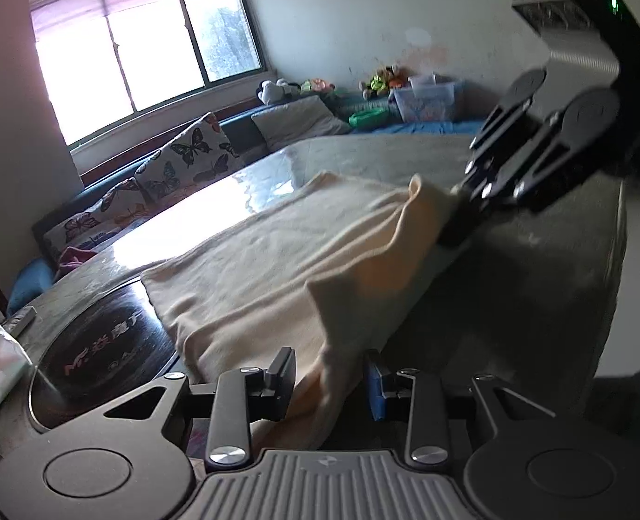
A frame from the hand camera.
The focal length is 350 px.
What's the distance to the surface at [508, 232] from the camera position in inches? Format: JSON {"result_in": 10.5}
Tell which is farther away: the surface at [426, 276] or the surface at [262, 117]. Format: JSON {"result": "surface at [262, 117]"}
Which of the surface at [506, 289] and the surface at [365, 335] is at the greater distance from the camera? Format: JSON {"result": "surface at [506, 289]"}
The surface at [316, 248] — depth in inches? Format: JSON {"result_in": 12.6}
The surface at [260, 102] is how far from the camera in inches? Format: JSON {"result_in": 107.9}
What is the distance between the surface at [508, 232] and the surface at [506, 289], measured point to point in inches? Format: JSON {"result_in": 3.2}
